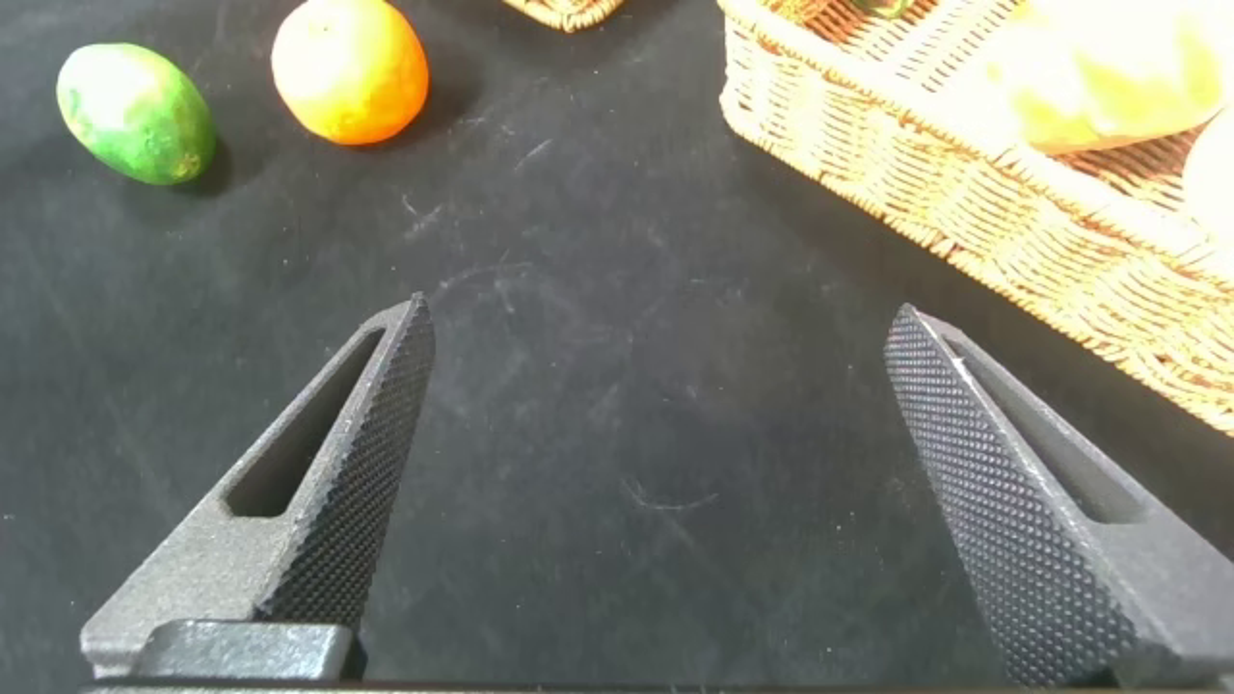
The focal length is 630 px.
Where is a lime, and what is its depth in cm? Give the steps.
Position in the image: (134, 116)
Opposite edges: (100, 161), (173, 64)
Apparent size = √((173 − 100)² + (161 − 64)²) = 121 px
True size ≈ 6.3 cm
Depth = focal length × true size / apparent size = 630 × 6.3 / 121 = 32.8 cm
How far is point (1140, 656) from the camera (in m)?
0.066
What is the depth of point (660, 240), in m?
0.280
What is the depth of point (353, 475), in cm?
9.0
